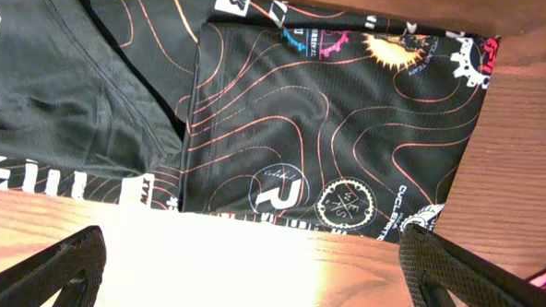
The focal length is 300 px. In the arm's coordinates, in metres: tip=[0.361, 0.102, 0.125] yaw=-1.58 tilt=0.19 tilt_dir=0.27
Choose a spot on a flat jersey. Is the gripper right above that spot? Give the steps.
Flat jersey: at (326, 132)
Spot straight below the gripper: (259, 147)
Offset right in the picture ~ 0.045 m
Offset up in the picture ~ 0.012 m
Picture right, in the arm's axes = (cos(yaw), sin(yaw)) = (cos(-1.58), sin(-1.58)) = (-0.009, -1.000)
Picture up, in the arm's axes = (-sin(yaw), cos(yaw)) = (1.000, -0.009)
Move = offset right * picture right + offset up * picture up = 0.045 * (-0.009, -1.000) + 0.012 * (1.000, -0.009) = (0.012, -0.045) m
Goal = tip + move = (0.361, 0.102) + (0.012, -0.045) = (0.373, 0.057) m
Length of the move = sqrt(0.012**2 + (-0.045)**2) = 0.047 m
Lined up (within 0.02 m)? 0.047 >= 0.02, so no
